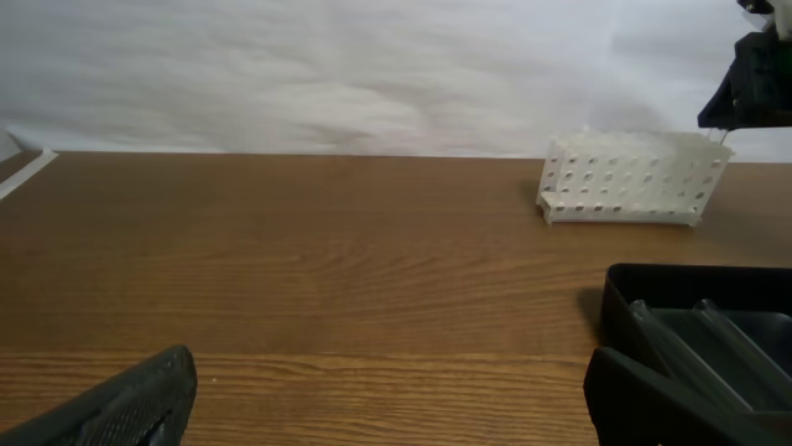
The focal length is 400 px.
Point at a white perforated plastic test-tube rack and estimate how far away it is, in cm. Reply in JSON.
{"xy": [636, 177], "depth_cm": 43.9}
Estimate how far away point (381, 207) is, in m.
0.497
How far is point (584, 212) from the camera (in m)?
0.463
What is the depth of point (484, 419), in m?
0.262
